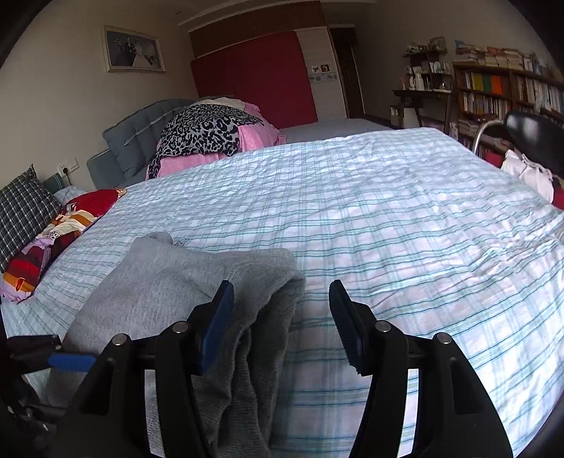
Depth check: which is nearer the camera, the spot at pixel (x=267, y=148) or the bed cover @ (x=387, y=218)? Reply in plain English.

Comparing the spot at pixel (x=267, y=148) with the bed cover @ (x=387, y=218), the nearer to the camera is the bed cover @ (x=387, y=218).

Find the depth of the spot at pixel (x=264, y=267). Measure in inches. Reply in plain English.

The spot at pixel (x=264, y=267) appears at a camera distance of 6.7 inches.

Give the depth of the spot at pixel (x=240, y=400) relative to the camera. Measure in inches. Reply in plain English.

The range from the camera to the spot at pixel (x=240, y=400) is 3.7 inches.

